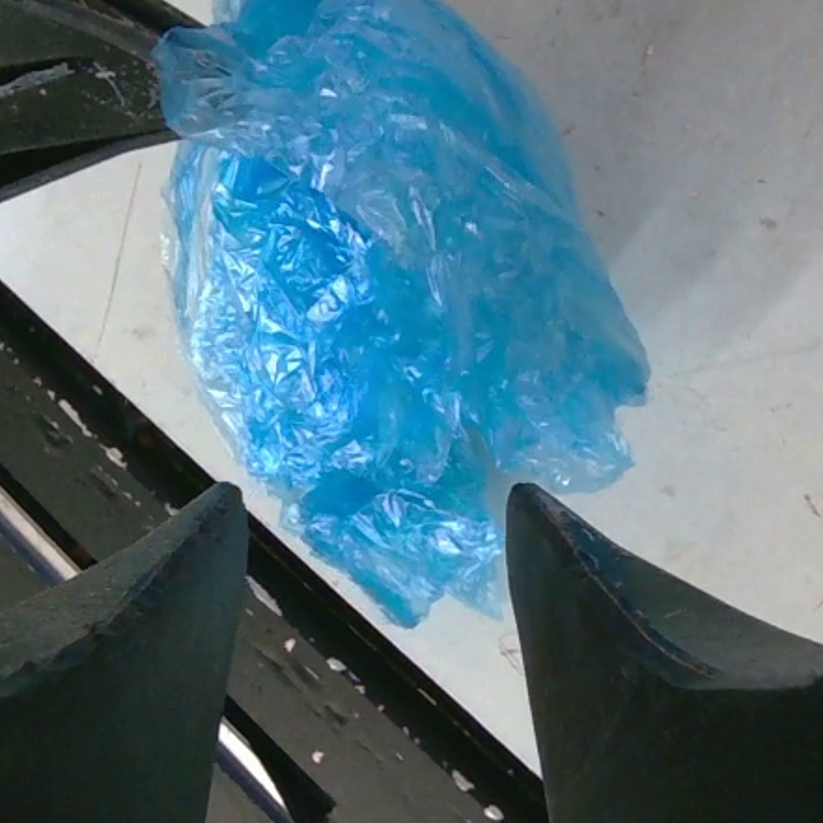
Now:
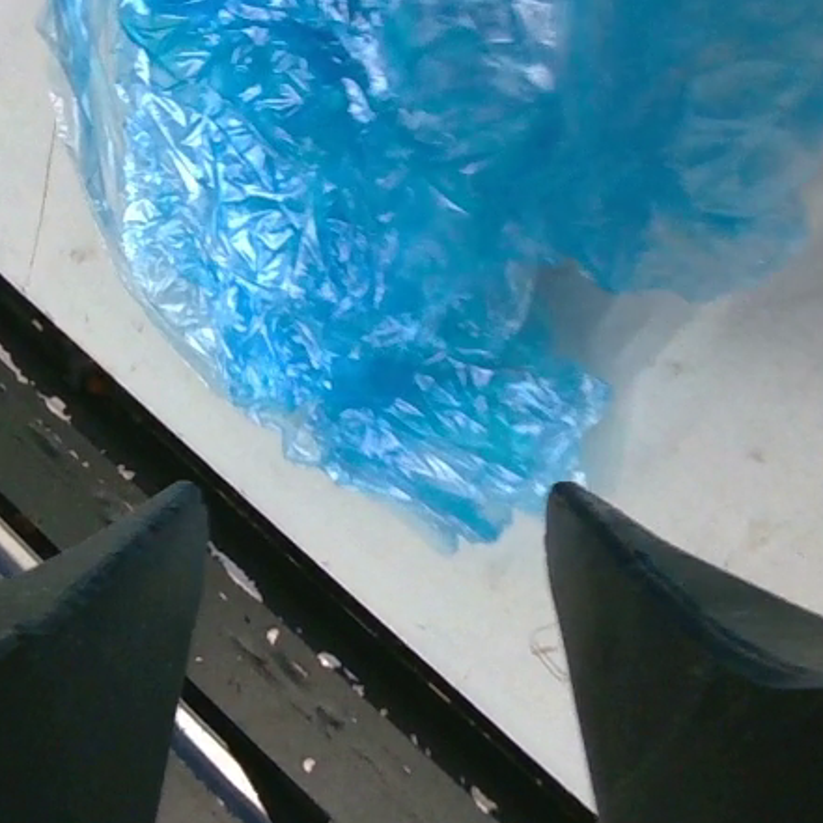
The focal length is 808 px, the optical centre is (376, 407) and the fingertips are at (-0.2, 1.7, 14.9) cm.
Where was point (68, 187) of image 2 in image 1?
[134, 280]
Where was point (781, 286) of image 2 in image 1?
[681, 361]
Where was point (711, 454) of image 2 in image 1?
[635, 489]
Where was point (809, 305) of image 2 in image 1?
[701, 375]
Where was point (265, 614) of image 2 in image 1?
[284, 626]
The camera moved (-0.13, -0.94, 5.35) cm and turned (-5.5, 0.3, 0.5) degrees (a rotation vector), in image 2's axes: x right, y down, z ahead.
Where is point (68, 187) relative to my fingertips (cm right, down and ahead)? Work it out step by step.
Same point in image 1: (134, 280)
Lens distortion: small
Corrected for the turn = (134, 280) rotated by (5.5, -0.3, -0.5) degrees = (123, 201)
Shift in x = 123 - 68 = 55 px
Pixels from centre = 123 - 376 = -253 px
Depth = (focal length * move right - pixels from centre * move ahead) / shift = (808 * (-0.13) - (-253) * 5.35) / 55 = (-105.04 - (-1353.55)) / 55 = 1248.51 / 55 = 22.7 cm
Right of the camera = (x - centre x) * depth / focal length = (68 - 376) * 22.7 / 808 = -8.7 cm
Down from the camera = (y - centre y) * depth / focal length = (187 - 407) * 22.7 / 808 = -6.2 cm
Offset = (right, down, depth) - fingertips = (-8.7, -6.2, 22.7) - (-0.2, 1.7, 14.9) = (-8.5, -7.9, 7.8) cm
If I closed now, would that point be between the fingertips? no
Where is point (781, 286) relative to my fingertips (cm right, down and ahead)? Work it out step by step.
Same point in image 1: (681, 361)
Lens distortion: small
Corrected for the turn = (681, 361) rotated by (5.5, -0.3, -0.5) degrees = (679, 280)
Shift in x = 679 - 781 = -102 px
Pixels from centre = 679 - 376 = 303 px
Depth = (focal length * move right - pixels from centre * move ahead) / shift = (808 * (-0.13) - 303 * 5.35) / (-102) = (-105.04 - 1621.05) / (-102) = -1726.09 / (-102) = 16.9 cm
Right of the camera = (x - centre x) * depth / focal length = (781 - 376) * 16.9 / 808 = 8.5 cm
Down from the camera = (y - centre y) * depth / focal length = (286 - 407) * 16.9 / 808 = -2.5 cm
Offset = (right, down, depth) - fingertips = (8.5, -2.5, 16.9) - (-0.2, 1.7, 14.9) = (8.7, -4.2, 2.0) cm
If I closed now, would that point be between the fingertips? no
